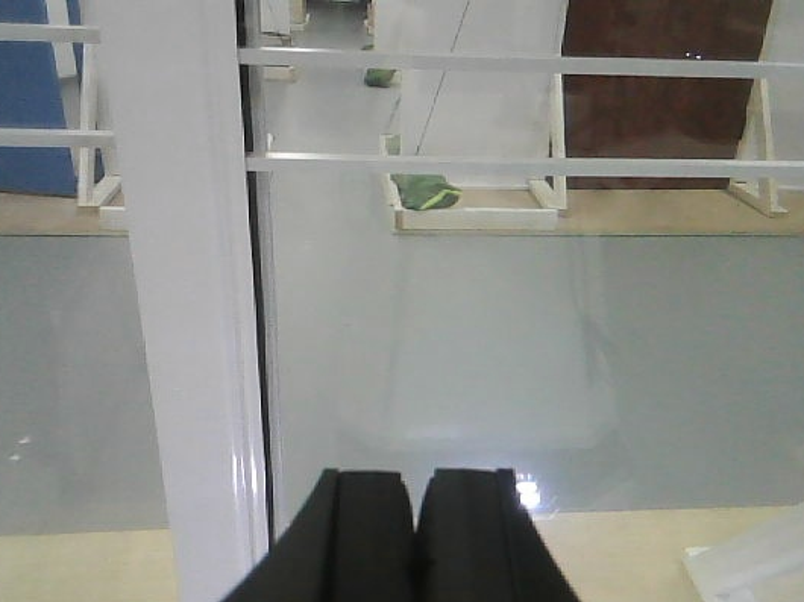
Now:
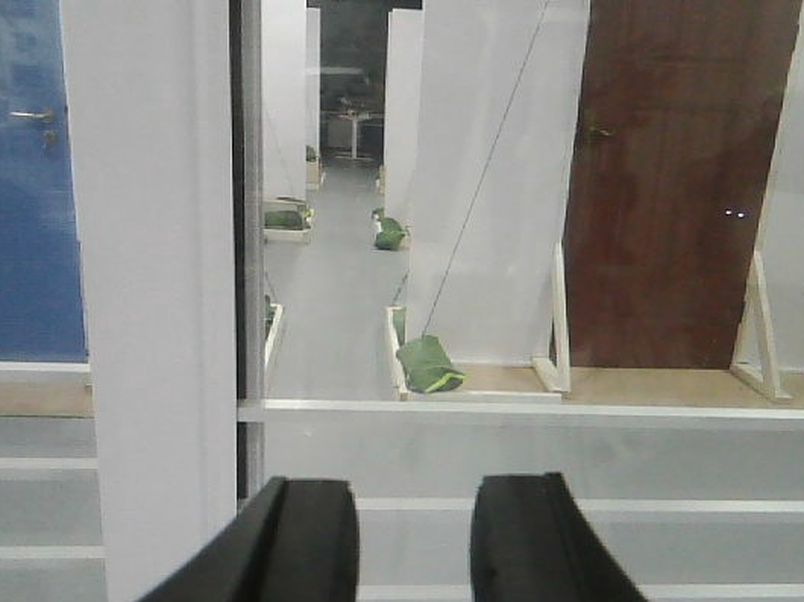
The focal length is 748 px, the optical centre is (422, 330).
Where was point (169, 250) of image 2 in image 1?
out of view
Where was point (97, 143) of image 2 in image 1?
out of view
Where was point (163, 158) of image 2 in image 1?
out of view
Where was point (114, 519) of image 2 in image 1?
[116, 51]
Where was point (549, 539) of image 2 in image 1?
on the gripper
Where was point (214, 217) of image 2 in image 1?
out of view
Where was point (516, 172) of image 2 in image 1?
out of view
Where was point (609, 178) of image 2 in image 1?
out of view
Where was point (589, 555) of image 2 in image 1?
on the gripper
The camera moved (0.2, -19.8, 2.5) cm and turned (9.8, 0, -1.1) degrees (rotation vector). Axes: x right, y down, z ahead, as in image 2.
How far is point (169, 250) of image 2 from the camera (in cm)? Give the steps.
Same point in image 1: out of view, so can't triangulate
Depth by eye ≈ 39.0 cm
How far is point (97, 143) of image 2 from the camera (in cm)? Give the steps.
Same point in image 1: out of view, so can't triangulate
Depth by eye ≈ 37.2 cm
